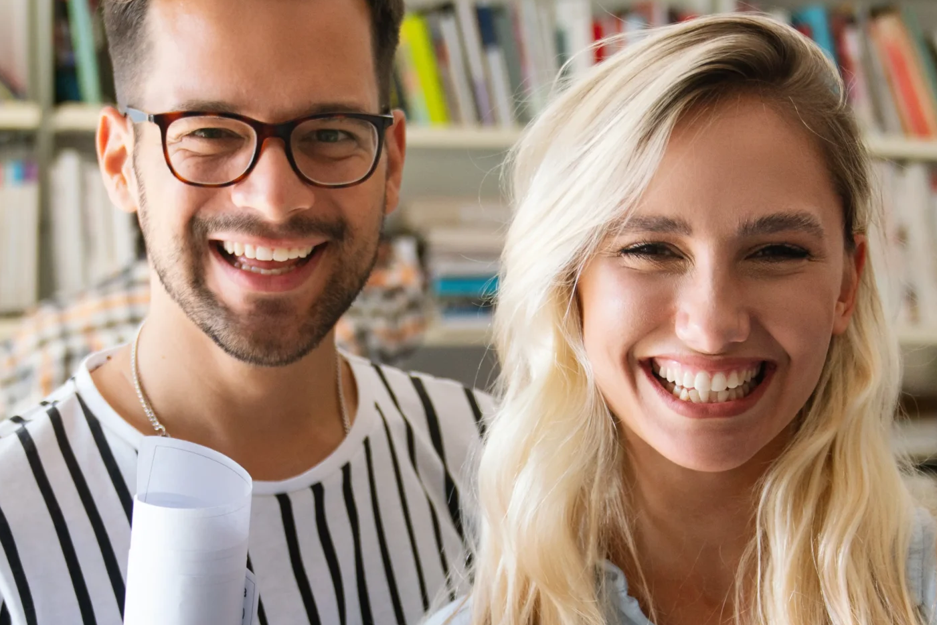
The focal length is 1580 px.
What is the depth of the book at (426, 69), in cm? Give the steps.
Edge pixels: (406, 15), (433, 125)
Real size ≈ 28.8 cm
Size in pixels = √((433 - 406)² + (125 - 15)²) = 113 px
Distance from the camera = focal length · real size / size in pixels = 1580 · 28.8 / 113 = 402.7 cm
